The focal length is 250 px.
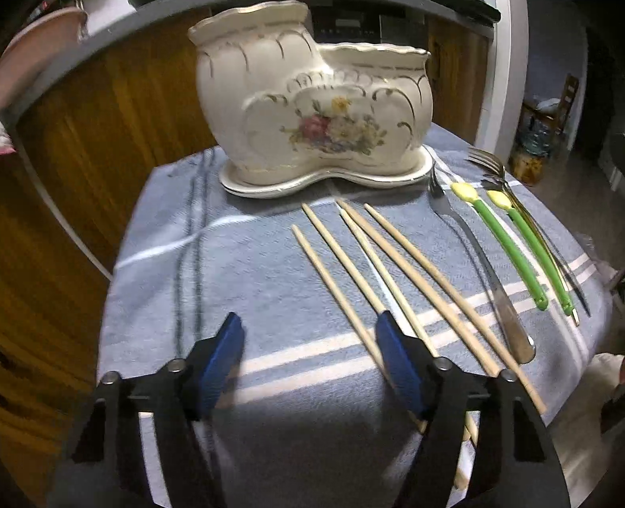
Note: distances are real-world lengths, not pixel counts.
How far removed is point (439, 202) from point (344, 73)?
0.418 ft

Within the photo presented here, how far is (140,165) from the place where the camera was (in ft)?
1.29

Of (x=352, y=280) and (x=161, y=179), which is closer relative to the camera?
(x=352, y=280)

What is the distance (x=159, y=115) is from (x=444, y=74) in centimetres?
83.2

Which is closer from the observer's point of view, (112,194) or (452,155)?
(452,155)

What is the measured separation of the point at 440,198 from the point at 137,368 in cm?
26.1

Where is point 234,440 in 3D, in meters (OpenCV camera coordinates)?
(-0.037, 0.090, 0.088)

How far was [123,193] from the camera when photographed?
406 mm

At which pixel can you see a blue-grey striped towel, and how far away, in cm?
(250, 274), 15.4 cm

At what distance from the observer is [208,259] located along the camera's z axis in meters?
0.16

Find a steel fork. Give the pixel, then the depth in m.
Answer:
(502, 302), 0.120 m

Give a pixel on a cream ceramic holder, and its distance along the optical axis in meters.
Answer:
(310, 114), 0.139 meters

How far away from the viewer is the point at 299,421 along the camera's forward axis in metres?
0.10

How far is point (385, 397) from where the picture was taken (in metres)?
0.10

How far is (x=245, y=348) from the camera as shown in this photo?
0.399ft

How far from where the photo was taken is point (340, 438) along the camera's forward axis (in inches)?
3.45

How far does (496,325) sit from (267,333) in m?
0.13

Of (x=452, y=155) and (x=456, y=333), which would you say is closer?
(x=456, y=333)

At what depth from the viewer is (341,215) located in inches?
7.11

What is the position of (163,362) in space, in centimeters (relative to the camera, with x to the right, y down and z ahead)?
(-8.8, 6.4, 11.5)
